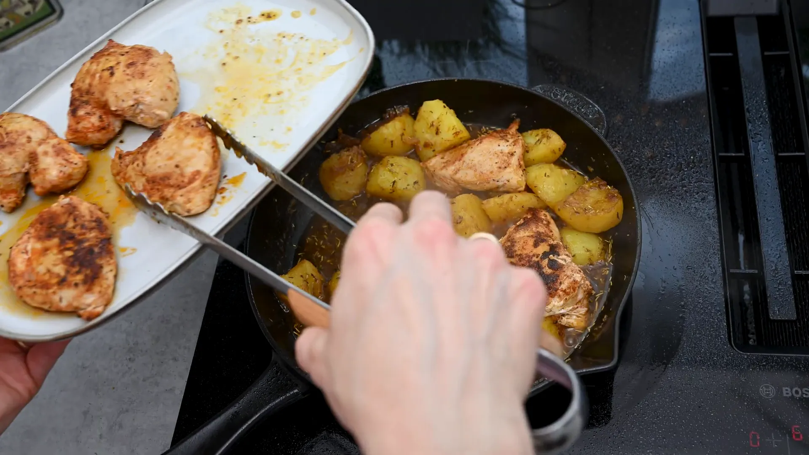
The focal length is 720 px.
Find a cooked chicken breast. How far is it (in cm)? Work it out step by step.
Location: (65, 259)
Opposite edges: (57, 311), (78, 197)
Size in pixels = sqrt((78 - 57)**2 + (311 - 197)**2) = 116 px
Physical size ~ 7.0 cm
Distance = focal length * physical size / size in pixels = 720 * 7.0 / 116 = 43.4 cm
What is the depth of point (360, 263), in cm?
33.0
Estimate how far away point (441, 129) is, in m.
0.60
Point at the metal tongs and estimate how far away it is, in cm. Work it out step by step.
Location: (321, 309)
Opposite edges: (127, 186), (583, 423)
Size in pixels = sqrt((583 - 127)**2 + (423 - 186)**2) = 514 px
Physical size ~ 27.8 cm
Distance = focal length * physical size / size in pixels = 720 * 27.8 / 514 = 38.9 cm
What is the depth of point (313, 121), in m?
0.48
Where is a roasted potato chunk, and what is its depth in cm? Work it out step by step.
Location: (592, 207)
Opposite edges: (556, 213), (623, 202)
Size in pixels = sqrt((623 - 556)**2 + (213 - 202)**2) = 68 px
Physical size ~ 5.3 cm
Distance = focal length * physical size / size in pixels = 720 * 5.3 / 68 = 56.1 cm
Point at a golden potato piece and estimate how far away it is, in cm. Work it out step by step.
Location: (511, 206)
Opposite edges: (484, 210), (542, 201)
Size in pixels = sqrt((542 - 484)**2 + (210 - 201)**2) = 59 px
Physical size ~ 4.8 cm
Distance = focal length * physical size / size in pixels = 720 * 4.8 / 59 = 58.6 cm
